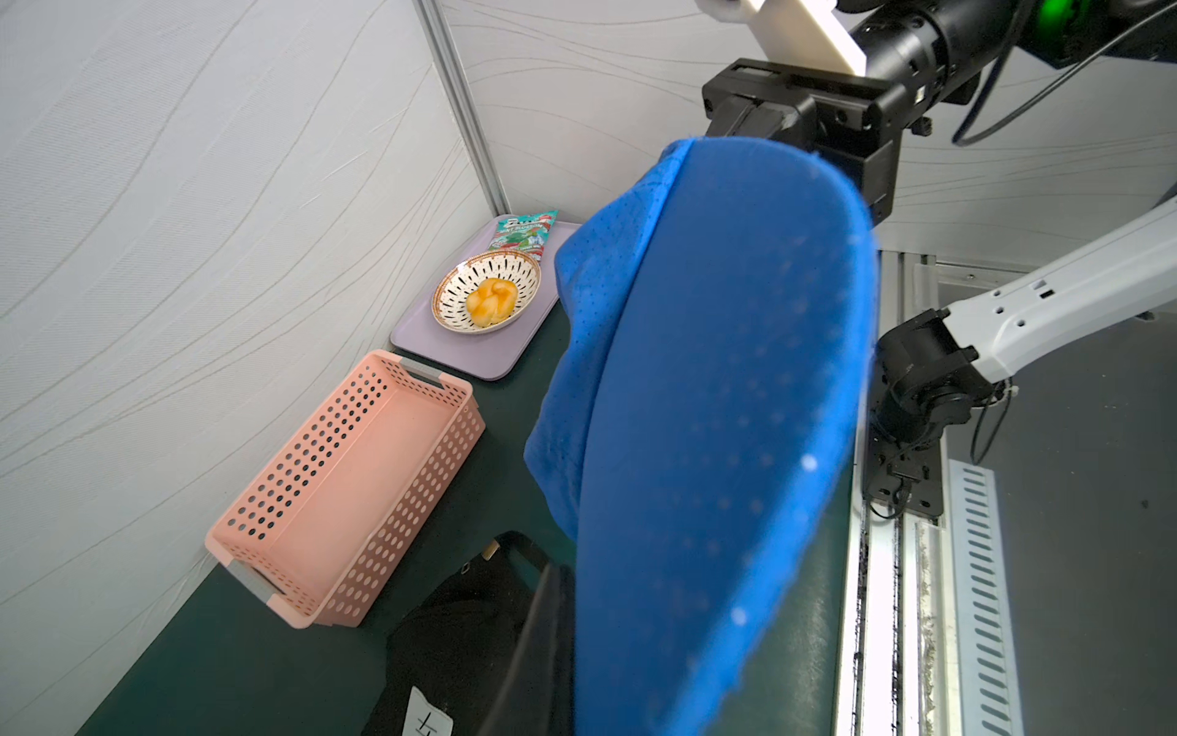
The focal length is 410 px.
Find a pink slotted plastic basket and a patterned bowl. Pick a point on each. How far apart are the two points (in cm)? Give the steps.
Pink slotted plastic basket: at (312, 535), depth ≈ 53.8 cm
Patterned bowl: at (496, 264), depth ≈ 77.8 cm
Difference in the image plane ≈ 42.5 cm
Depth difference = 77.8 - 53.8 = 24.0 cm
Distance = √(difference in the image plane² + depth difference²) = √(42.5² + 24.0²) = 48.8 cm
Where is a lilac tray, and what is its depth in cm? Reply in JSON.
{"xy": [484, 356], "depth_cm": 66.9}
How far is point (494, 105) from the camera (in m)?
0.76
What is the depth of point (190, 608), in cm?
51.5
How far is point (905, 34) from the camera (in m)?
0.19
